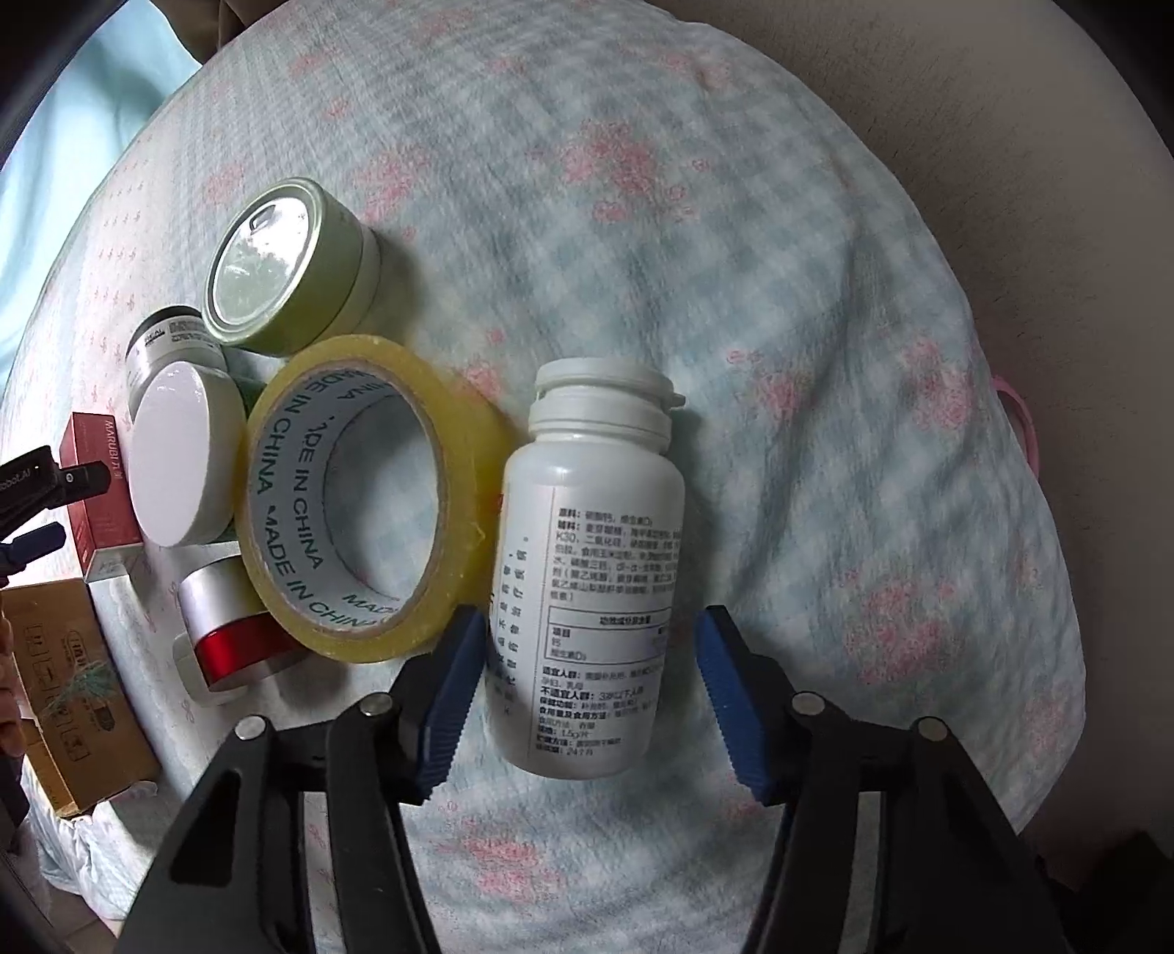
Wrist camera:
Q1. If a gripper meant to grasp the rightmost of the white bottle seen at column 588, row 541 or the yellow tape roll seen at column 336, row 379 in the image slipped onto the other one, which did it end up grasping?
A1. The yellow tape roll.

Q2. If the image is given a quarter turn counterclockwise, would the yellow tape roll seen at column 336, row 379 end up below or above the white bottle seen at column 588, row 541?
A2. Below.

